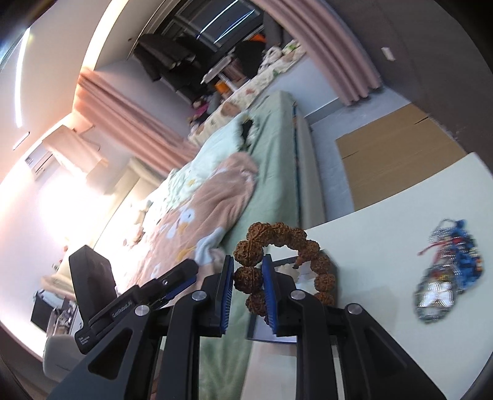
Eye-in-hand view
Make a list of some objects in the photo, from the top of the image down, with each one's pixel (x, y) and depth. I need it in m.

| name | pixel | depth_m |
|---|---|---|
| pink curtain | [154, 143] | 1.909 |
| pink blanket | [194, 230] | 0.524 |
| open grey box | [257, 330] | 0.219 |
| light green quilt | [224, 361] | 0.264 |

